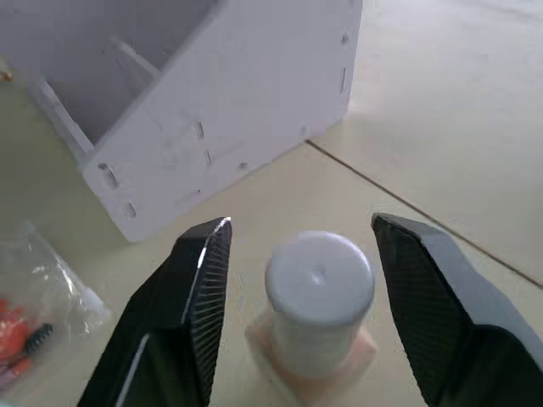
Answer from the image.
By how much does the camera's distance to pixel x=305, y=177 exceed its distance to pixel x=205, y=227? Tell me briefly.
Looks like 152 mm.
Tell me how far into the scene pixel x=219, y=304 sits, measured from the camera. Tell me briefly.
It's roughly 85 mm from the lens.
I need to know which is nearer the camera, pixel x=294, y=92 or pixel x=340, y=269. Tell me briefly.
Pixel x=340, y=269 is nearer the lens.
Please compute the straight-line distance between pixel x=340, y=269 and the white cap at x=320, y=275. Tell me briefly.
I'd say 6 mm.
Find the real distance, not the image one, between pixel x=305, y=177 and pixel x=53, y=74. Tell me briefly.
Looks like 184 mm.
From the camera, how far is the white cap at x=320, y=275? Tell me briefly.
I'd estimate 88 mm.
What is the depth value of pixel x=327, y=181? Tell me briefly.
Roughly 240 mm from the viewpoint.
